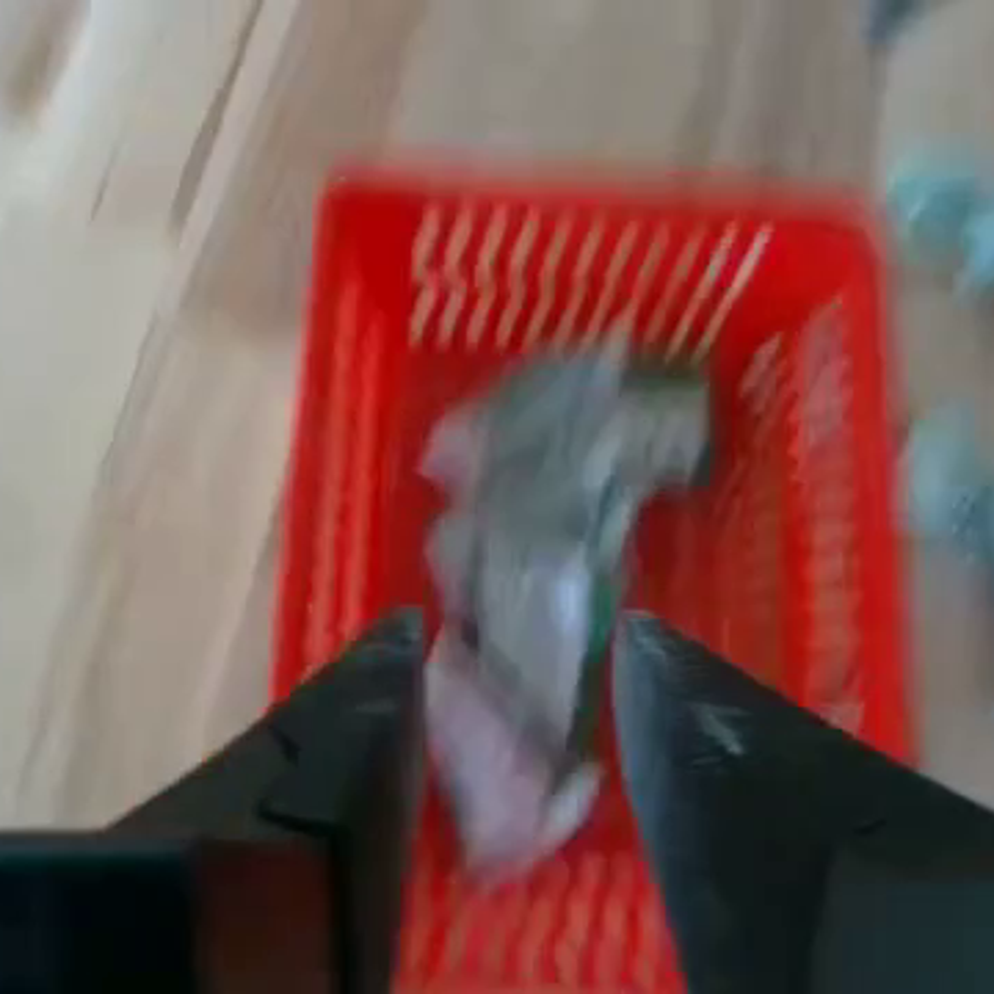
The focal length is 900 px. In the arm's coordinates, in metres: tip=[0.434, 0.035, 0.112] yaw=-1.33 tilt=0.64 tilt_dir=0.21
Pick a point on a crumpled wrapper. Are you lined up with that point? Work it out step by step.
Crumpled wrapper: pixel (525, 597)
Spot straight below the gripper: (489, 710)
Offset right in the image ~ 0.008 m
Offset up in the image ~ 0.025 m
Image right, in the arm's axes = (cos(yaw), sin(yaw)) = (cos(-1.33), sin(-1.33)) = (0.238, -0.971)
Image up, in the arm's axes = (-sin(yaw), cos(yaw)) = (0.971, 0.238)
Move = offset right * image right + offset up * image up = 0.008 * (0.238, -0.971) + 0.025 * (0.971, 0.238) = (0.026, -0.002) m
Target = tip + move = (0.434, 0.035) + (0.026, -0.002) = (0.460, 0.033) m
Distance to move = sqrt(0.026**2 + (-0.002)**2) = 0.026 m
Lined up (within 0.02 m)? 0.026 >= 0.02, so no
